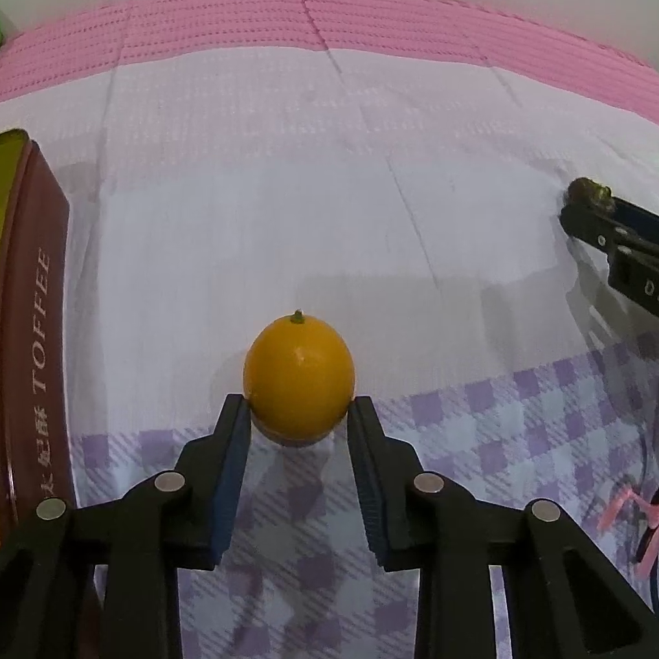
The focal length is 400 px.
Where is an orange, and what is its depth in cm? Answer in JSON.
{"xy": [296, 377], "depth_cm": 10.6}
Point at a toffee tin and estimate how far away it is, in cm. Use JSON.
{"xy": [25, 318], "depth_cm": 11.5}
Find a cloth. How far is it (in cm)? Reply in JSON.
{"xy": [261, 189], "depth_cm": 18.3}
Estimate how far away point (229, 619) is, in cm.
10.5
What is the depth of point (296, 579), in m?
0.114
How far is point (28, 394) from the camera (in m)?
0.106
